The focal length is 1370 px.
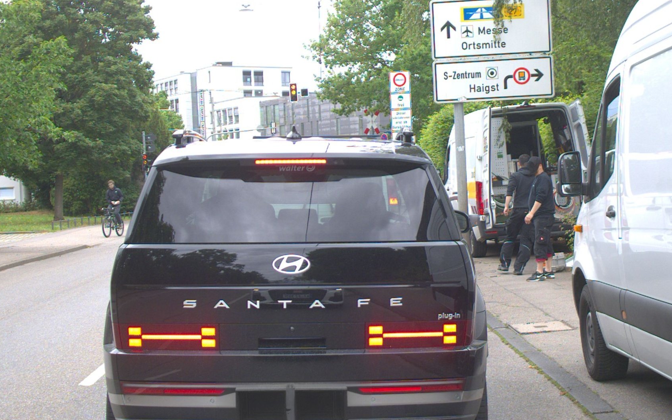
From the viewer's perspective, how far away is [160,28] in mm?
59794

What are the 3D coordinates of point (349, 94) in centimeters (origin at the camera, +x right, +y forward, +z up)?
(63, 6367, 537)

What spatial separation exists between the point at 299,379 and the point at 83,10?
178 feet

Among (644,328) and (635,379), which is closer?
(644,328)

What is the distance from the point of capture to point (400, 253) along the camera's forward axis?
599 centimetres

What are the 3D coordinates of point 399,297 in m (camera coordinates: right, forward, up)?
(0.28, 6.07, -0.38)

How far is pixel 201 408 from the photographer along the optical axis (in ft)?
19.8

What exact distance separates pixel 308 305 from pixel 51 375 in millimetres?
5183

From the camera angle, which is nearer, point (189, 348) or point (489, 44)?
point (189, 348)

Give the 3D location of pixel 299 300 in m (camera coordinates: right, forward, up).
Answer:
(-0.16, 6.03, -0.40)

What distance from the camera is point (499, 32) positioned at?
22778 millimetres

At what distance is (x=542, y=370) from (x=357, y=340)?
5.06m

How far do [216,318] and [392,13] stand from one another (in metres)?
60.3

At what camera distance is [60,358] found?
11.9m

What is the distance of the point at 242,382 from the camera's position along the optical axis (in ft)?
19.7

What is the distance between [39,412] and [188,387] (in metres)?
3.25

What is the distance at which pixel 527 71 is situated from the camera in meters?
22.7

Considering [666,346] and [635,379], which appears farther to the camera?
[635,379]

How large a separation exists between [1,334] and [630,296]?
25.8 ft

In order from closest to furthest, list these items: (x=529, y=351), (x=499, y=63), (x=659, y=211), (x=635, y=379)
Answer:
(x=659, y=211)
(x=635, y=379)
(x=529, y=351)
(x=499, y=63)

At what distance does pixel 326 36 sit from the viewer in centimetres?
6252

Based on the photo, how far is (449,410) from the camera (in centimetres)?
605

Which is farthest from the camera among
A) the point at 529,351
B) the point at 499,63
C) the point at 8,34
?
the point at 8,34
